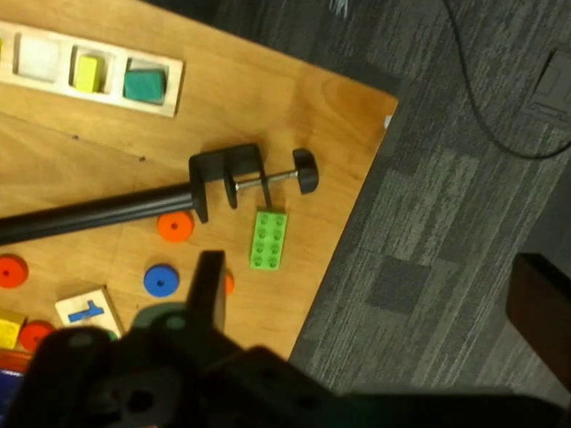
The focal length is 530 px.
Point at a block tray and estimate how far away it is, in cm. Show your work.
Location: (54, 85)
Edge pixels: (52, 92), (65, 34)
Size in pixels = sqrt((65 - 52)^2 + (92 - 34)^2) = 59 px
Physical size: about 5.4 cm
Distance = focal length * physical size / size in pixels = 530 * 5.4 / 59 = 48.5 cm
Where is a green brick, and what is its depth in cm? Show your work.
Location: (268, 240)
Edge pixels: (263, 270), (272, 210)
Size in pixels = sqrt((272 - 263)^2 + (270 - 210)^2) = 61 px
Physical size: about 6.8 cm
Distance = focal length * physical size / size in pixels = 530 * 6.8 / 61 = 59.1 cm
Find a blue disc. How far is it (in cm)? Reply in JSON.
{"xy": [161, 281], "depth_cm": 58.2}
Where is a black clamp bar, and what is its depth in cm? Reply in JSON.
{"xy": [93, 218], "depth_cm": 51.8}
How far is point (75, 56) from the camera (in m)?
0.492
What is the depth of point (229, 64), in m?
0.509
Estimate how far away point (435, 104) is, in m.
1.375
